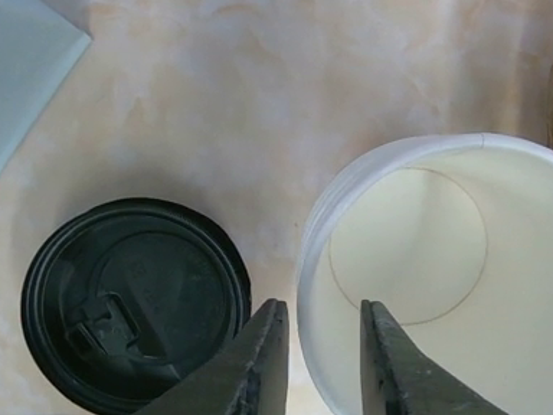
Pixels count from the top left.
<question>What's the depth to the lid at (134, 306), in centimetres? Digits only.</question>
<answer>27.4</answer>
<question>Give me the range from the camera to the surface at (18, 196). Answer in centimetres. Digits only.</question>
<answer>29.4</answer>
<question>What's the as-the-crow-flies distance from the surface at (18, 196) to the lid at (134, 306), in centimetres? Digits only.</question>
<answer>7.7</answer>
<question>Looking at this photo, what's the depth of the surface at (18, 262), in centimetres? Digits only.</question>
<answer>29.9</answer>
<question>What depth would a depth sensor at the camera report for the surface at (128, 101), in centimetres? Digits only.</question>
<answer>28.7</answer>
<question>Find the depth of the surface at (12, 411). Answer in centimetres. Digits only.</question>
<answer>31.0</answer>
